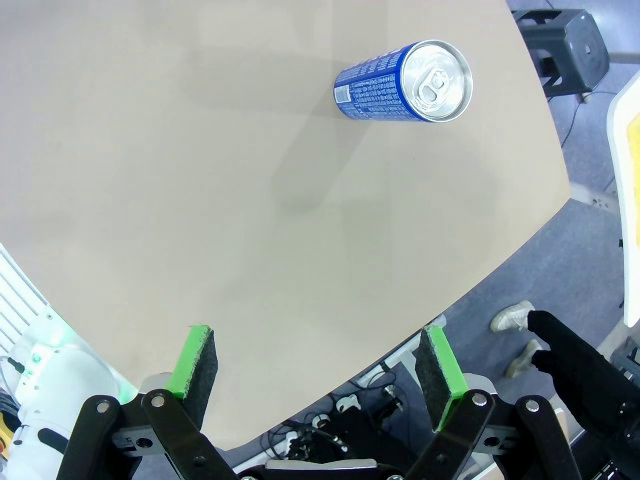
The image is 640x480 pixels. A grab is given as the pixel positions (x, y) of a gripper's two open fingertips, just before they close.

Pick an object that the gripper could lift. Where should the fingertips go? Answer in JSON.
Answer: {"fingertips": [[402, 32], [423, 136]]}

